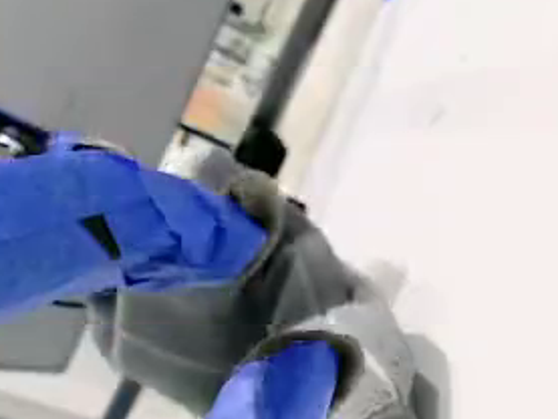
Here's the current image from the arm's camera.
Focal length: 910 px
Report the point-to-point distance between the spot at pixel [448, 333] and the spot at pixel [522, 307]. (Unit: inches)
They're about 1.9 in apart.
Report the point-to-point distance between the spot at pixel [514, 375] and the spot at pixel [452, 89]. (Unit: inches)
They're about 7.4 in apart.
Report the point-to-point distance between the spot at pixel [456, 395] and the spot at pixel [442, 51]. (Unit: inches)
They're about 8.6 in apart.
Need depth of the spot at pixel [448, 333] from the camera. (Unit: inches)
12.0 in.
